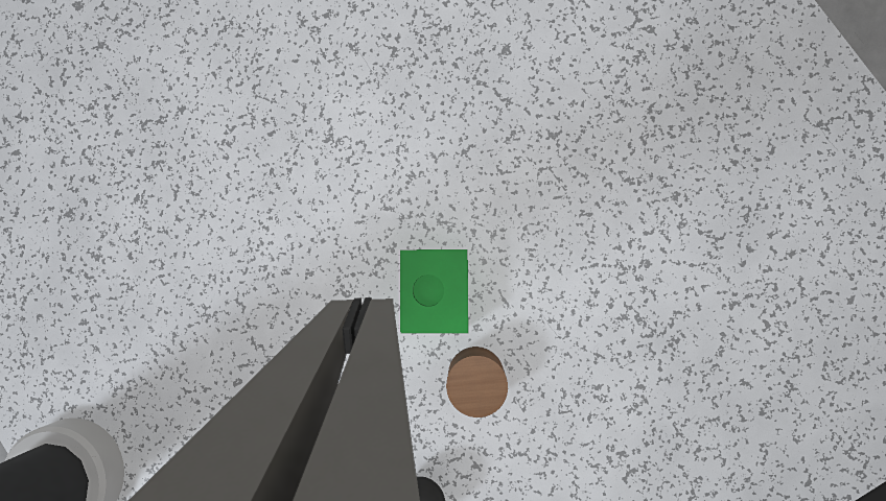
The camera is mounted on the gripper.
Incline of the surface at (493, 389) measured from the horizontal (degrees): 0
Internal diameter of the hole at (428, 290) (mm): 23
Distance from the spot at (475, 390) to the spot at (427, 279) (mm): 88
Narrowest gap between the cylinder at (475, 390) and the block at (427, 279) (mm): 16
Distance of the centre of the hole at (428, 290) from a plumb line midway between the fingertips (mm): 9
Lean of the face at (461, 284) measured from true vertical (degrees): 90
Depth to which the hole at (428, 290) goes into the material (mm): 4
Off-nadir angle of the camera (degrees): 4
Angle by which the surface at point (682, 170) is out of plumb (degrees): 90
